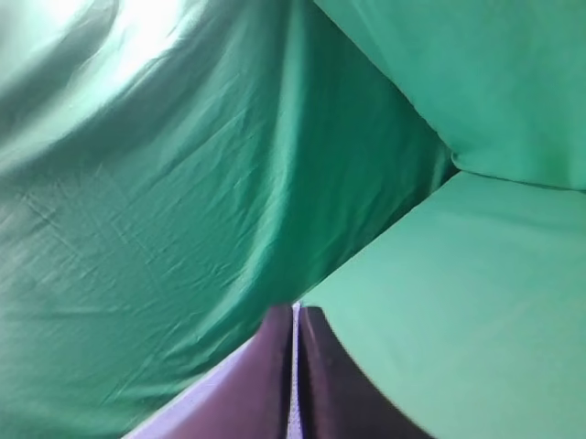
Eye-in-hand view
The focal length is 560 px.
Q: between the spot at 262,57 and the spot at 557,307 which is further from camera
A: spot at 262,57
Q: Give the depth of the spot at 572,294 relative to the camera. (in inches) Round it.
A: 19
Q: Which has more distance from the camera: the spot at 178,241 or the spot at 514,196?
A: spot at 178,241
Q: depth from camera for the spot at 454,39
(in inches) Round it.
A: 21
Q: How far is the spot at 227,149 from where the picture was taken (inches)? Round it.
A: 34
